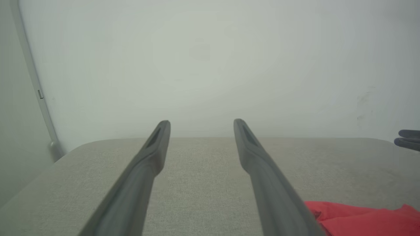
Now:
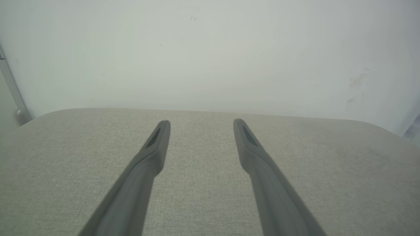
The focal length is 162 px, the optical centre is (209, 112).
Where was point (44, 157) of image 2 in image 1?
[89, 186]
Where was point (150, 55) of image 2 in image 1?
[169, 89]
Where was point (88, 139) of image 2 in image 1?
[123, 168]
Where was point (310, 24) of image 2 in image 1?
[310, 52]
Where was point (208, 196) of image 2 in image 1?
[233, 216]
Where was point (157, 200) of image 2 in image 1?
[189, 220]
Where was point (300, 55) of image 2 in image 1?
[304, 80]
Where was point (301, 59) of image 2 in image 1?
[305, 83]
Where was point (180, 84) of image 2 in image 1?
[195, 113]
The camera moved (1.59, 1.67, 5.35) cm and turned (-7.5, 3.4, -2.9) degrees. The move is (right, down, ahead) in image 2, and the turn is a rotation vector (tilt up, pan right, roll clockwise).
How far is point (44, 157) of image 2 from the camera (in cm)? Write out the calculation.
Match in image 1: (89, 186)
Lens distortion: too large to triangulate
Depth ≈ 25.7 cm
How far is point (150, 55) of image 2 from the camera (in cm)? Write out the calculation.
Match in image 1: (169, 89)
Lens distortion: small
Corrected for the turn = (169, 89) rotated by (7.5, -3.4, 2.9) degrees = (159, 64)
Disparity in x = 159 − 150 = 9 px, too small to triangulate
Depth ≈ 56.1 cm
